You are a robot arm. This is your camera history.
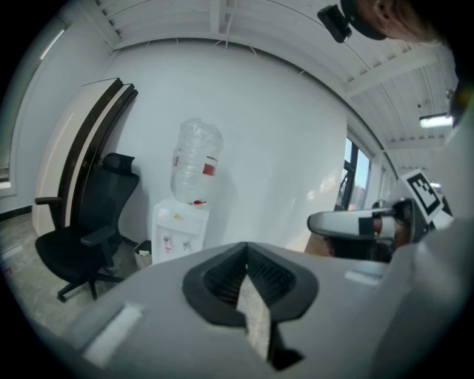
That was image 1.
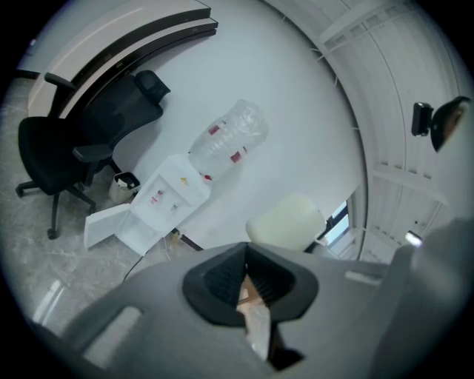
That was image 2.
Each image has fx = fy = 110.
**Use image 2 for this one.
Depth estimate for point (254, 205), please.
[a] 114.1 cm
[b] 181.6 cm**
a

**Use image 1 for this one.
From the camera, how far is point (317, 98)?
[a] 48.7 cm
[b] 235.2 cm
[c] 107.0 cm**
c

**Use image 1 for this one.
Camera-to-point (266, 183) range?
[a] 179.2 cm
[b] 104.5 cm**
b

